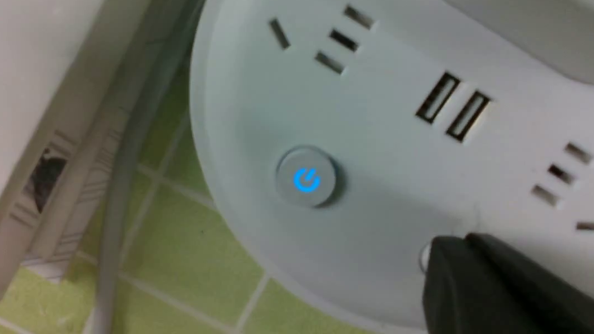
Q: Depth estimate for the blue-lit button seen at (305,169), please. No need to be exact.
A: 13 cm
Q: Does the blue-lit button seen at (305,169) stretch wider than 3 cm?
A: Nope
